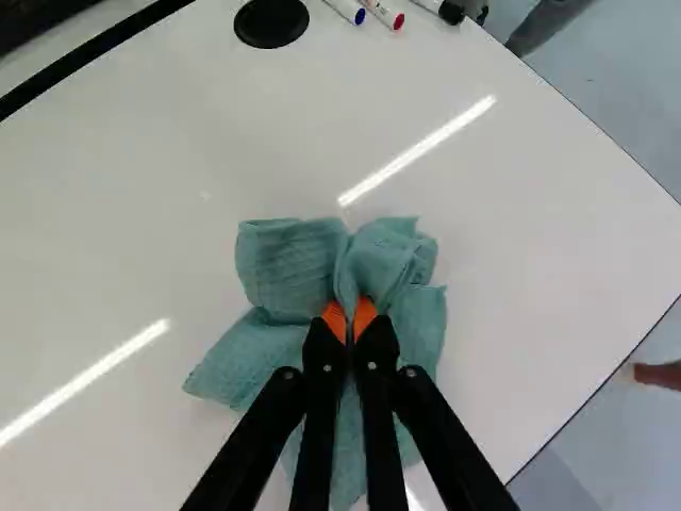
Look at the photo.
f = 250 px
Q: please estimate depth for the round black grommet @ (272, 21)
[A] 16.8 cm [B] 29.5 cm [C] 52.1 cm
A: B
Q: Depth reading at the white table @ (554, 225)?
[A] 16.2 cm [B] 23.5 cm [C] 34.1 cm
A: B
Q: camera to pixel (313, 147) distance pls
[A] 45.2 cm [B] 14.8 cm [C] 25.9 cm [D] 8.5 cm
A: C
Q: Which sits in front relative to the camera, pixel (155, 357) or pixel (378, 18)?
[A] pixel (155, 357) [B] pixel (378, 18)
A: A
Q: What is the depth value of pixel (114, 166)?
[A] 52.3 cm [B] 25.5 cm [C] 107.1 cm [D] 12.5 cm
A: B
Q: From the camera, how far is pixel (153, 19)?
[A] 30.5 cm [B] 15.0 cm
A: A
Q: Distance of pixel (582, 89) from the lens?
[A] 165.6 cm [B] 78.1 cm [C] 53.7 cm [D] 113.7 cm
A: D
Q: Report the depth value at pixel (302, 110).
[A] 7.5 cm [B] 26.9 cm [C] 14.2 cm
A: B
